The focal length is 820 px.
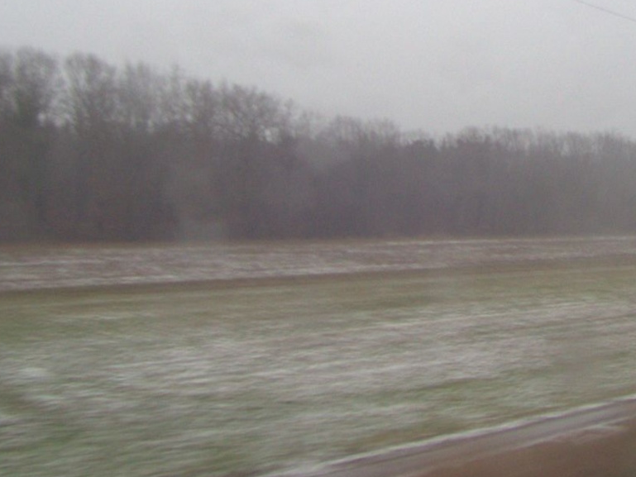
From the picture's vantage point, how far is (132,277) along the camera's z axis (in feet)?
196

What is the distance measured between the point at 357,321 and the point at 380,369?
11.7 metres

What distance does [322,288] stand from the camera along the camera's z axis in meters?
54.8

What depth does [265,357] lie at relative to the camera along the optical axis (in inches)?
1141

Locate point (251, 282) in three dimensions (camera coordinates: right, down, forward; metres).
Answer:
(-4.46, 2.87, 56.69)

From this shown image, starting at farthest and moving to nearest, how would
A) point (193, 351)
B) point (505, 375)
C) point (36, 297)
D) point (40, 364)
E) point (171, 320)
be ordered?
point (36, 297) > point (171, 320) > point (193, 351) > point (40, 364) > point (505, 375)

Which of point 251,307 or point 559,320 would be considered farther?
point 251,307

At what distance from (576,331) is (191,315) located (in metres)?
18.2

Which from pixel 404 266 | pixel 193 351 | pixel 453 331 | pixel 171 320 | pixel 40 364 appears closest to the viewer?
pixel 40 364

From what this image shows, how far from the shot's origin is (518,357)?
1142 inches

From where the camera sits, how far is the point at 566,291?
5462 centimetres

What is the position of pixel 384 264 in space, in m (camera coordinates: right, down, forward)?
(6.22, 2.29, 76.53)

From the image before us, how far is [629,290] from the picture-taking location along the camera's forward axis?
5532 cm

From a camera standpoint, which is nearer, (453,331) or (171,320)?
(453,331)

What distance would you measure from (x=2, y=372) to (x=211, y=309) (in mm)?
17456

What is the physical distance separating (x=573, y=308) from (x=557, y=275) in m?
23.3

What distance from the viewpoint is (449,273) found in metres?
68.5

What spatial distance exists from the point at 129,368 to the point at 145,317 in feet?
41.5

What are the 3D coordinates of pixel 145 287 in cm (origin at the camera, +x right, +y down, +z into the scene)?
(-1068, 292, 5161)

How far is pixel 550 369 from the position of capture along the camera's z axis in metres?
26.8

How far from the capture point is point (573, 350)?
30523mm

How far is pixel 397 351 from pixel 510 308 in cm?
1596
